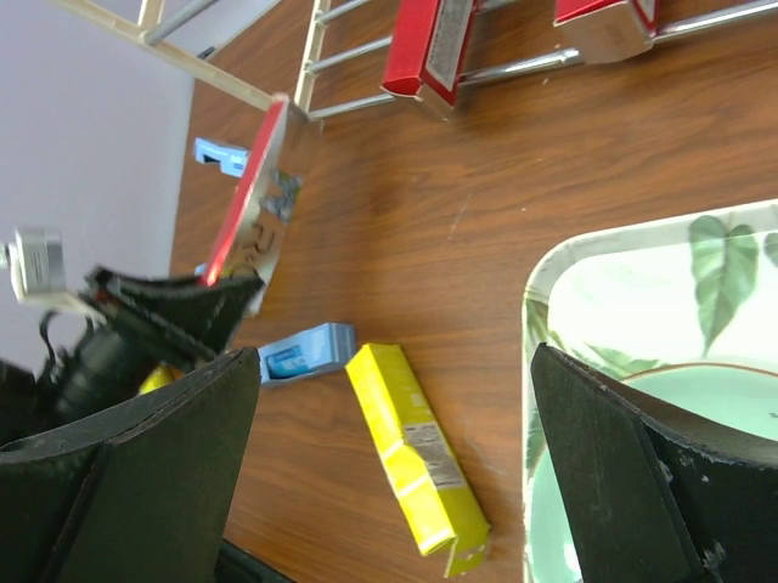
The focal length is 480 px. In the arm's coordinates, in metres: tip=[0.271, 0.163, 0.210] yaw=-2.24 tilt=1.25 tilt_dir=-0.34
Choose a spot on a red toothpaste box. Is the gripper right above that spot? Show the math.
Red toothpaste box: at (612, 30)
Spot straight below the gripper: (623, 385)
Error right in the image ≈ 0.038 m (measured in the arm's xy plane; from this camera angle, the point appears left of the landing spot)
Error up in the image ≈ 0.189 m
Image right, in the arm's axes = (cos(yaw), sin(yaw)) = (cos(-2.24), sin(-2.24)) = (-0.620, -0.784)
Image up, in the arm's axes = (-sin(yaw), cos(yaw)) = (0.784, -0.620)
Move = error right × image right + error up × image up = 0.038 × (-0.620, -0.784) + 0.189 × (0.784, -0.620) = (0.125, -0.147) m
Target = tip + move = (0.271, 0.163) + (0.125, -0.147) = (0.396, 0.016) m
Distance to move = √(0.125² + (-0.147)²) = 0.193 m
Lined up (within 0.02 m)? 0.193 ≥ 0.02, so no
